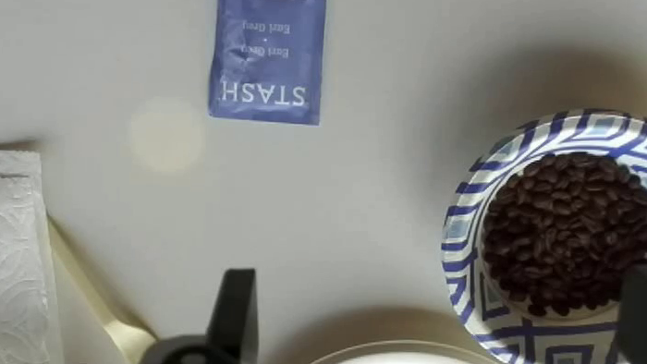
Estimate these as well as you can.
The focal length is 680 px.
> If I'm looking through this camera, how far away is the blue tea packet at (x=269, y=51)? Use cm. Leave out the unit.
39
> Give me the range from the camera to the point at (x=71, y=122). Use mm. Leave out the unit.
410
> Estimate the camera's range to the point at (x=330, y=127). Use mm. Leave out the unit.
398
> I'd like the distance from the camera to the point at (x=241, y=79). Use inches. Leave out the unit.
15
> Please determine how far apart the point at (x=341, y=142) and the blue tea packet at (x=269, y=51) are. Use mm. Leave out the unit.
67
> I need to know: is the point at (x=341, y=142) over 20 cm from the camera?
Yes
